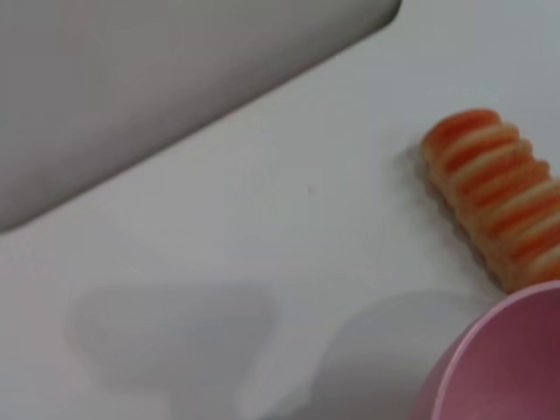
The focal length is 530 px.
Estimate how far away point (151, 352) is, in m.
0.27
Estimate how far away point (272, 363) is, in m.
0.27
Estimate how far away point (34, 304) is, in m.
0.28
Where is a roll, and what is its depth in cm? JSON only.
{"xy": [498, 196], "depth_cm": 28.8}
